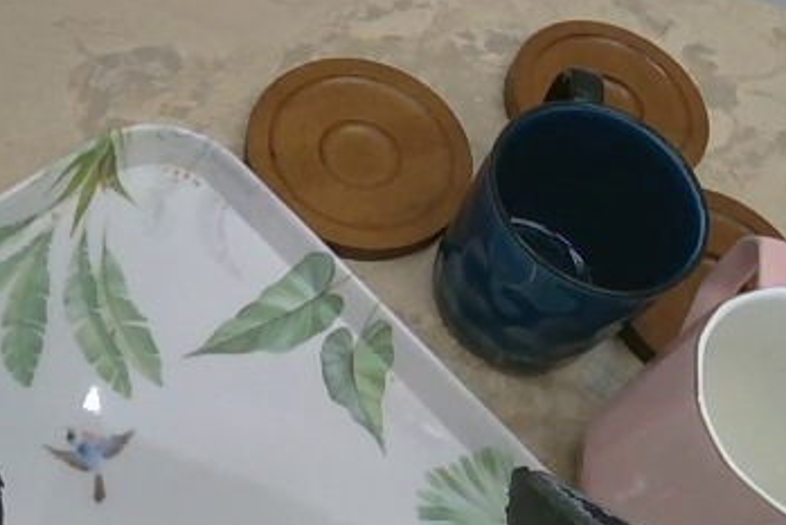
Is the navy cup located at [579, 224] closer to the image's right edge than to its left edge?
yes
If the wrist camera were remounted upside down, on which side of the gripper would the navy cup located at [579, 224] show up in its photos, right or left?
left
